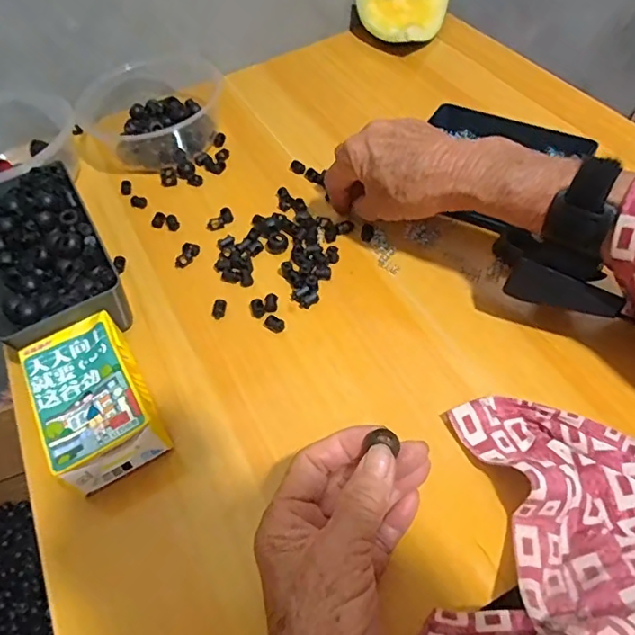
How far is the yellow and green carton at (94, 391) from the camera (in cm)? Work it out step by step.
Edge pixels: (53, 333), (120, 478)
Real size ≈ 10.7 cm
Apparent size = √((120 − 53)² + (478 − 333)²) = 160 px
Focal length ≈ 530 px
Depth = focal length × real size / apparent size = 530 × 10.7 / 160 = 35.4 cm
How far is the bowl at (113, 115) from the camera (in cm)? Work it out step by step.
Edge pixels: (74, 111), (215, 111)
Real size ≈ 15.2 cm
Apparent size = 215 − 74 = 141 px
Depth = focal length × real size / apparent size = 530 × 15.2 / 141 = 57.1 cm
